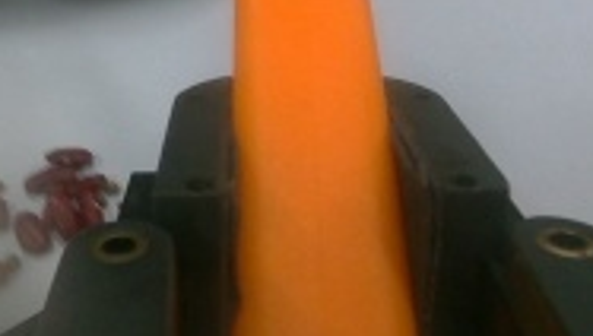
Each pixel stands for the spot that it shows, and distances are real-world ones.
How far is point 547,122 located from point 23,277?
0.18 m

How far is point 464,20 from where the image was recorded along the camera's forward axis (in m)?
0.28

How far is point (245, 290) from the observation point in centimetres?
7.9

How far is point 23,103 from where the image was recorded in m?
0.25

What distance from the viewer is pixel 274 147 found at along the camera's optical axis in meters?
0.09

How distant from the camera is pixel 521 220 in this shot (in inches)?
3.02

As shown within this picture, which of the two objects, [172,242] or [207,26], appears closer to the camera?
[172,242]

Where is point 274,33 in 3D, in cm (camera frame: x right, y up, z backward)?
(-0.3, 1.7, -8.7)

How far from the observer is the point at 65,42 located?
0.27m

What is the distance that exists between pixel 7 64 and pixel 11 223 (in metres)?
0.08

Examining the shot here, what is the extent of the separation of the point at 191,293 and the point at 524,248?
0.04 metres

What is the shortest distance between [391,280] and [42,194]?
0.17 m

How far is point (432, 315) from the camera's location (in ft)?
0.26

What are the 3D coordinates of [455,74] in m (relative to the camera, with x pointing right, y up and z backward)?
(0.059, 0.035, -0.260)

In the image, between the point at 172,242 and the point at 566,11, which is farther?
the point at 566,11

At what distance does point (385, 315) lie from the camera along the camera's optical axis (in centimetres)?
7.7

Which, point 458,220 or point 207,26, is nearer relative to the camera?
point 458,220

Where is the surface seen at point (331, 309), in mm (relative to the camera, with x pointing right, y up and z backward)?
(4, -15, -77)

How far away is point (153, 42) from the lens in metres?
0.27

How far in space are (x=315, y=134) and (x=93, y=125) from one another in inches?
7.02

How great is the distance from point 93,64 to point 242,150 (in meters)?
0.20
